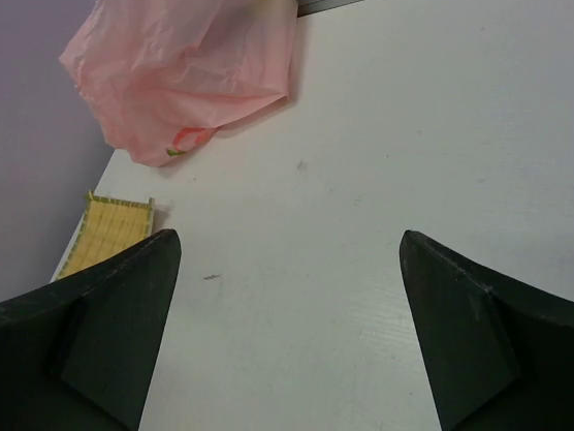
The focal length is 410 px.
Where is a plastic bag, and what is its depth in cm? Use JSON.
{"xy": [181, 51], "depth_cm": 52.8}
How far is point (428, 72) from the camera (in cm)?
43.5
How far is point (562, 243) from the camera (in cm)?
29.3
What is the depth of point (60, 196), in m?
0.77
